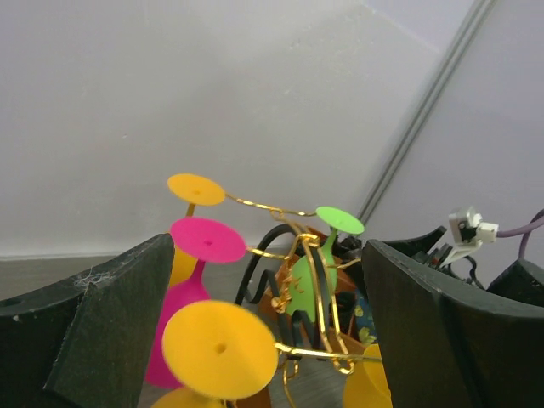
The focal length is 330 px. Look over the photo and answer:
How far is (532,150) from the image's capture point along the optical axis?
689 millimetres

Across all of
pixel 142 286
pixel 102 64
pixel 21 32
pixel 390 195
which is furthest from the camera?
pixel 390 195

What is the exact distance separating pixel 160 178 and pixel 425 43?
670mm

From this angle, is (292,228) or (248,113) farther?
(248,113)

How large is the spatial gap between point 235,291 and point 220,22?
488mm

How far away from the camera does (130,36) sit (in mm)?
480

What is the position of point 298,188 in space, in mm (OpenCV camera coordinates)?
(67, -43, 827)

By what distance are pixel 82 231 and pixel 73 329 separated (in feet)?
2.008

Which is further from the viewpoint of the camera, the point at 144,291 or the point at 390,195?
the point at 390,195

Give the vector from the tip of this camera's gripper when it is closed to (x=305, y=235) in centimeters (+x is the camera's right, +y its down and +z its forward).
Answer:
(3.7, 1.4, 19.5)

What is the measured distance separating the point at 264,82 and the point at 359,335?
515 millimetres

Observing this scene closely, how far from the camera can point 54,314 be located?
6.8 centimetres

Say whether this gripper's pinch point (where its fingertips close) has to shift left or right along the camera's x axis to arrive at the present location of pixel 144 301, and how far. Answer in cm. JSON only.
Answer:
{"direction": "left", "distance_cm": 4.2}

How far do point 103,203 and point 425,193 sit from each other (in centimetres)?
76.1

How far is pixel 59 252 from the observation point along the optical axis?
23.64 inches

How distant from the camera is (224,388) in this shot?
18.8 centimetres

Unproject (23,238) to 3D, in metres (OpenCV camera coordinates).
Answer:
(-0.423, 0.056, 0.559)

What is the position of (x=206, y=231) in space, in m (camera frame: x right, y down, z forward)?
(-0.066, 0.026, 0.333)

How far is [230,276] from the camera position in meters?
0.703

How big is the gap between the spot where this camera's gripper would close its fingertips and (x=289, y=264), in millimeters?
244

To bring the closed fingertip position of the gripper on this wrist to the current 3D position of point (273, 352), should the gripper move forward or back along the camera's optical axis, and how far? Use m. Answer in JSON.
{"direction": "forward", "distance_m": 0.077}

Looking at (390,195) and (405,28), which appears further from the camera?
(390,195)

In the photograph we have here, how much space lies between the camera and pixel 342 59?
682 mm

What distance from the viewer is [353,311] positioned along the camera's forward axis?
0.629m

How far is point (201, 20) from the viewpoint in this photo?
51.5 centimetres

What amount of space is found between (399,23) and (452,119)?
0.276m

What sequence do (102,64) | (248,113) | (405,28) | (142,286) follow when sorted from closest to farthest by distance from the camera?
(142,286), (102,64), (248,113), (405,28)
